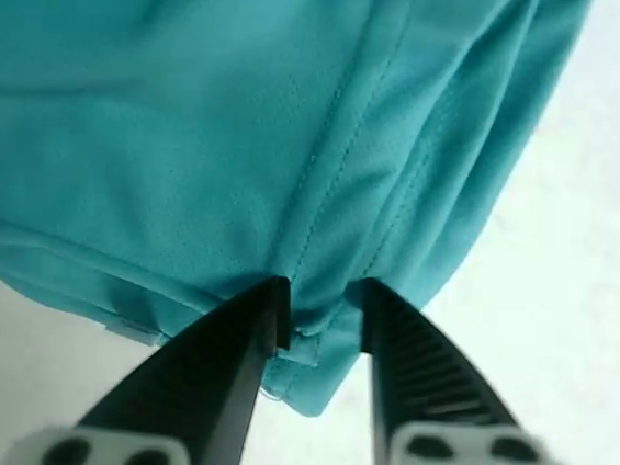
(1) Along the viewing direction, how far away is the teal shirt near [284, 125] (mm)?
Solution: 133 mm
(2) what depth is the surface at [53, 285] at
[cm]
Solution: 14.7 cm
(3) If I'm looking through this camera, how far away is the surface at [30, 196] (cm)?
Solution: 13.7 cm
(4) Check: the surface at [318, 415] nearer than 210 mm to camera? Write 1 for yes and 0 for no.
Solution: 1
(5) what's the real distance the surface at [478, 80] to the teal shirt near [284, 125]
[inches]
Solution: 2.1 in
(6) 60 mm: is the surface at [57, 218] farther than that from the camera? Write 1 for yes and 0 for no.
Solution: 1
